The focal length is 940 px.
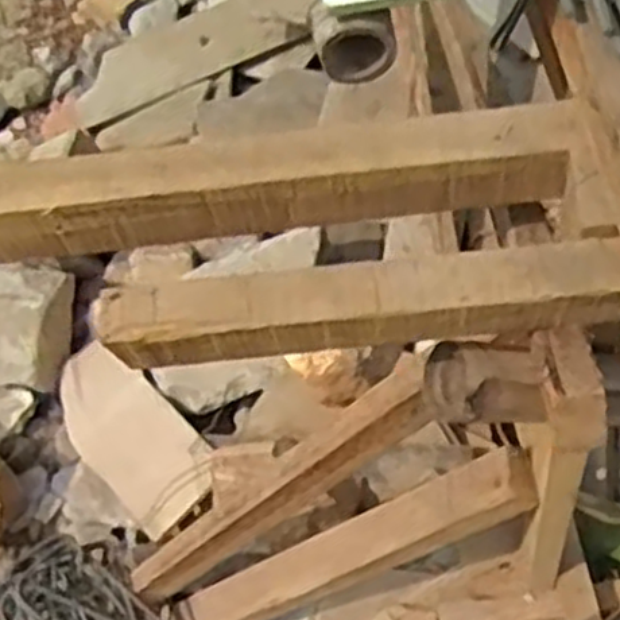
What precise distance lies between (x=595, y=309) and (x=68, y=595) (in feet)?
3.342

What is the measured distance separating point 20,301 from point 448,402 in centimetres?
105.3

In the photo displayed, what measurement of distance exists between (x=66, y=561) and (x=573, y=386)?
1.002 m

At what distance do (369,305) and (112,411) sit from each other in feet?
3.042

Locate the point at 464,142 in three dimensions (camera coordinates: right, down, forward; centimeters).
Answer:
(9.4, -10.3, 56.4)

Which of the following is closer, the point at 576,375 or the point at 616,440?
the point at 576,375

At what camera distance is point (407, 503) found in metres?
1.080

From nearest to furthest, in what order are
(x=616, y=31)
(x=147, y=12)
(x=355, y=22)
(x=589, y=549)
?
(x=616, y=31) → (x=355, y=22) → (x=589, y=549) → (x=147, y=12)

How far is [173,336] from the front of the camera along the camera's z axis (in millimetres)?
533

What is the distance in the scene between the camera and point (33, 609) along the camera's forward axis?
4.373 ft

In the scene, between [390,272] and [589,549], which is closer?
[390,272]

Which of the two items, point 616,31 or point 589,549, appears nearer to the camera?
point 616,31

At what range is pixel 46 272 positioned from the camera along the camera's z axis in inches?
60.22

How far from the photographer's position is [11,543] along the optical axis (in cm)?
145.5

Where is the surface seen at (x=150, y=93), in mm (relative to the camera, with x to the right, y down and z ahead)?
(-292, -402, 1766)

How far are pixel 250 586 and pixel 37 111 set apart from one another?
103.4cm

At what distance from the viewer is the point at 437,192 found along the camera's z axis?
0.583 m

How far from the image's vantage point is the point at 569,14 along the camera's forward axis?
0.532 meters

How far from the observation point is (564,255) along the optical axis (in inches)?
20.49

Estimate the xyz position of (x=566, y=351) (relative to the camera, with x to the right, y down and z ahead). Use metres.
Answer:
(0.150, 0.024, 0.539)

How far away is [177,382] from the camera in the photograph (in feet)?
4.518

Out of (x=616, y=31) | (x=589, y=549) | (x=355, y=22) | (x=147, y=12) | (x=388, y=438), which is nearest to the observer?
(x=616, y=31)
